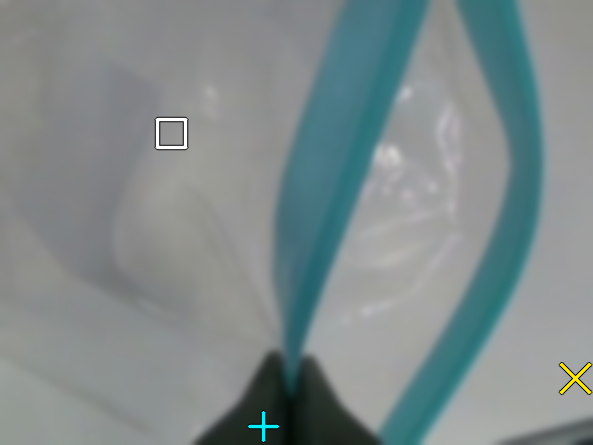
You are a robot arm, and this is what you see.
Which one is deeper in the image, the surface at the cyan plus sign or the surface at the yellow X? The surface at the yellow X.
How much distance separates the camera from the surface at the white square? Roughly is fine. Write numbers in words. Ten inches.
